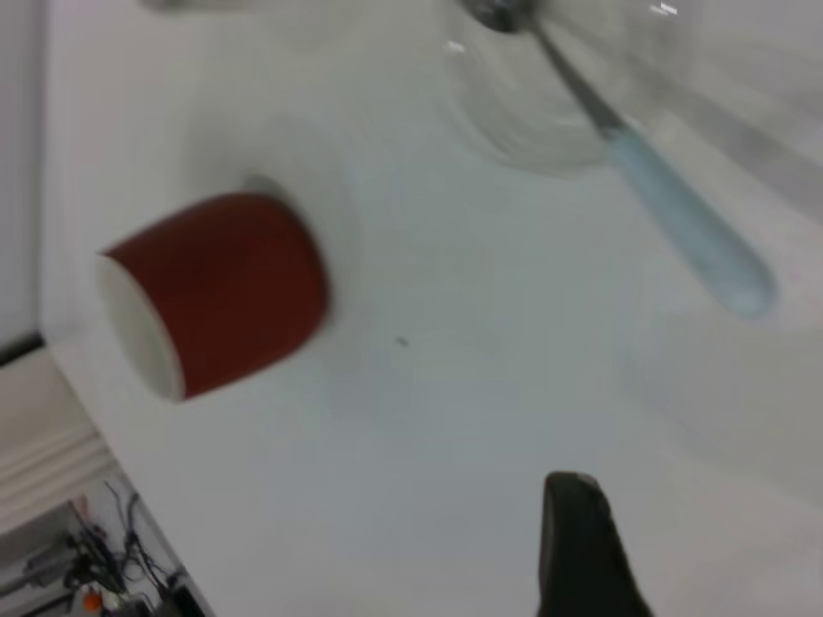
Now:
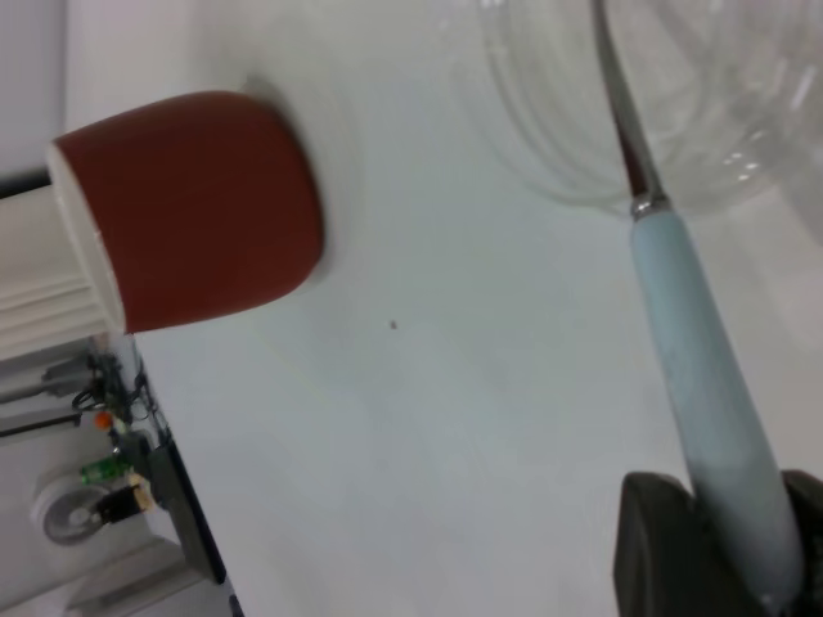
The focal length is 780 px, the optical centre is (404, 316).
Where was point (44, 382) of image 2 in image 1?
[26, 573]
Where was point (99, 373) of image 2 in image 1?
[84, 548]
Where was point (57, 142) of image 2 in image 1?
[106, 253]
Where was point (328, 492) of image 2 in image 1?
[367, 540]
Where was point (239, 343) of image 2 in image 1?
[256, 431]
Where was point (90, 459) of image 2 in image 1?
out of view
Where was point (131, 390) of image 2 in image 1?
[121, 553]
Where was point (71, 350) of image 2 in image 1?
[49, 532]
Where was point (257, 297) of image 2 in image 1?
[287, 354]
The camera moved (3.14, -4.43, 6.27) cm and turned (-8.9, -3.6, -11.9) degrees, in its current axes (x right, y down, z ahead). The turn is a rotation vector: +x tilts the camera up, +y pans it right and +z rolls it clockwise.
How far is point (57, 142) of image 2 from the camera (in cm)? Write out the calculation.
Match in image 1: (106, 253)
Lens distortion: small
Without the rotation = (106, 253) rotated by (8.9, 3.6, 11.9) degrees = (184, 76)
Shift in x = 184 - 57 = 127 px
Pixels from centre = 184 - 404 = -220 px
Depth = (focal length * move right - pixels from centre * move ahead) / shift = (780 * 3.14 - (-220) * 6.27) / 127 = (2449.2 - (-1379.4)) / 127 = 3828.6 / 127 = 30.1 cm
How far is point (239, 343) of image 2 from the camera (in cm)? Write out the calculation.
Match in image 1: (256, 431)
Lens distortion: small
Without the rotation = (256, 431) rotated by (8.9, 3.6, 11.9) degrees = (299, 282)
Shift in y = 282 - 343 = -61 px
Pixels from centre = 282 - 316 = -34 px
Depth = (focal length * move down - pixels from centre * move ahead) / shift = (780 * (-4.43) - (-34) * 6.27) / (-61) = (-3455.4 - (-213.18)) / (-61) = -3242.22 / (-61) = 53.2 cm
